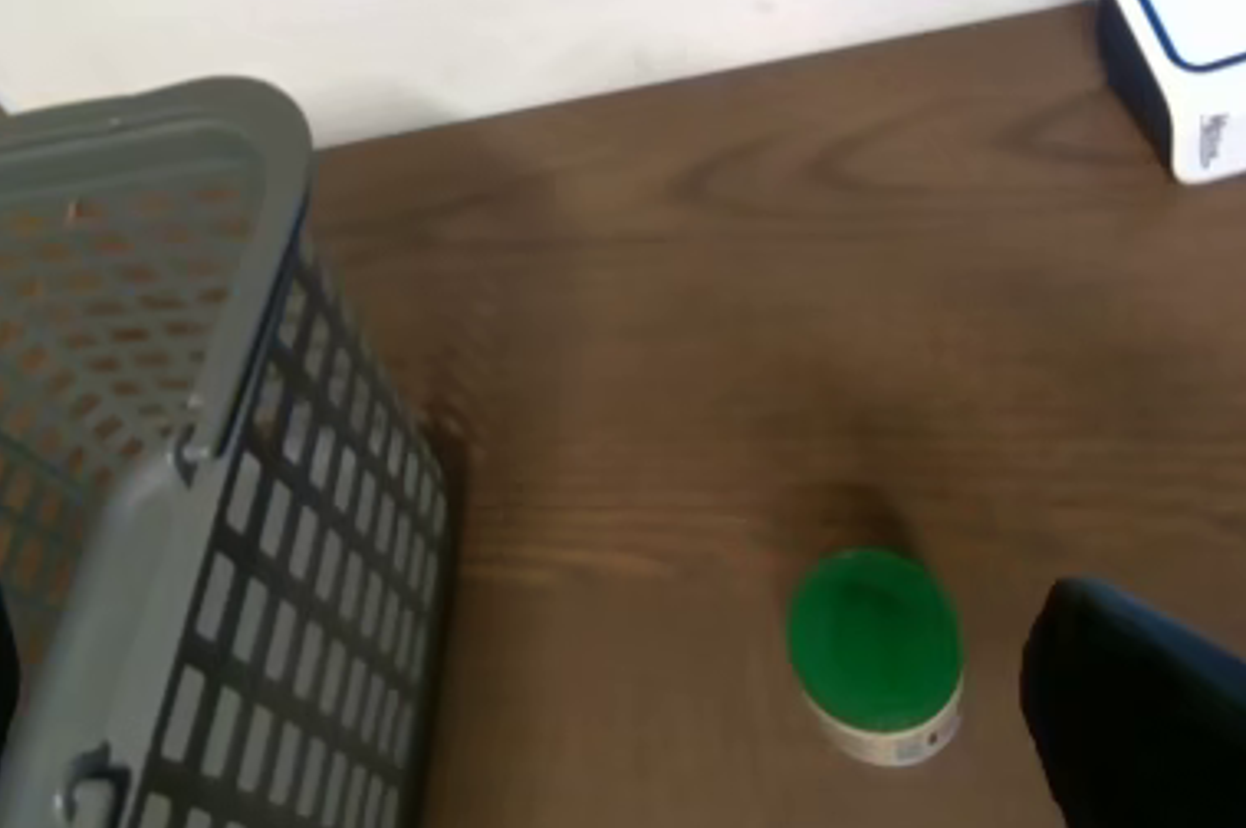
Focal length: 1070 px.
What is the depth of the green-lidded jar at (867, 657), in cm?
39.5
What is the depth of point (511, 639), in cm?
54.4
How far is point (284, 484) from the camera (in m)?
0.38
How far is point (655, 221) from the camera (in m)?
0.67
